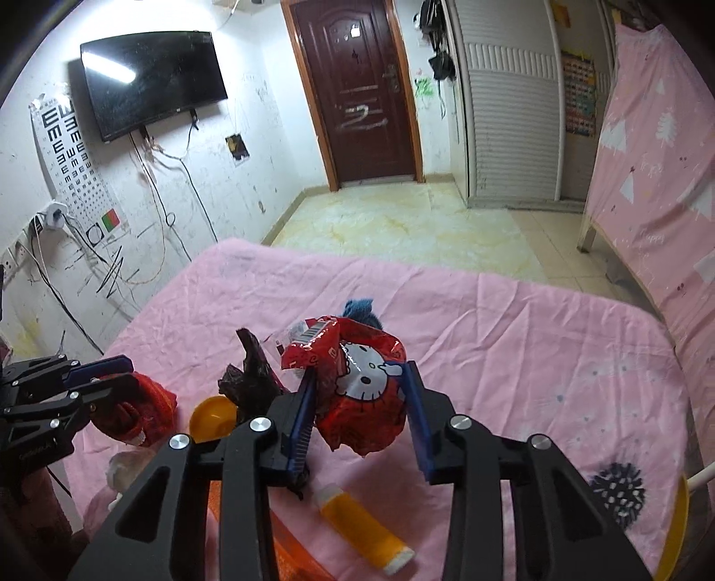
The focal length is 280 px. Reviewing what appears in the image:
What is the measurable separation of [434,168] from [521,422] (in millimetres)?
2553

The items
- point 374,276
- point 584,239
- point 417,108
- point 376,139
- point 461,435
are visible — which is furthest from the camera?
point 376,139

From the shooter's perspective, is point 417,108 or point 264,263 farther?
point 417,108

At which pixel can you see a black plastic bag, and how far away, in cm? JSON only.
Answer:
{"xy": [250, 380], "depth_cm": 11.6}

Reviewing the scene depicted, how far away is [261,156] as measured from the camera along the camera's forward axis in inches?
70.06

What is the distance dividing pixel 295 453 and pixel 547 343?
6.96 inches

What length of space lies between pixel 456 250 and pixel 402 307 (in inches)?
56.38

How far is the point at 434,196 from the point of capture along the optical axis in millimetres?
2064

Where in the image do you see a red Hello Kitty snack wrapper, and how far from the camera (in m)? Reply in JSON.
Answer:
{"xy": [358, 385], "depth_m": 0.104}

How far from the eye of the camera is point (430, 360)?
17.4cm

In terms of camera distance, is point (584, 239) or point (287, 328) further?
point (584, 239)

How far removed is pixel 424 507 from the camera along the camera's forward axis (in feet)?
0.360

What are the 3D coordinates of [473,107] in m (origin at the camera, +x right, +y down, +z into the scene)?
(0.727, -1.260, 1.299)

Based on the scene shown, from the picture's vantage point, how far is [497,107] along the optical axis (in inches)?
49.47

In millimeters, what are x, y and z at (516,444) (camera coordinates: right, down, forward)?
(49, 44, 68)

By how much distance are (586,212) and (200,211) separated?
2.193 meters

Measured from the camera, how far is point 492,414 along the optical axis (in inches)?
5.44

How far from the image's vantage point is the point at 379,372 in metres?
0.110

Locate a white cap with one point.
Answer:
[401,561]

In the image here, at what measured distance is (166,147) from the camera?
0.911 metres
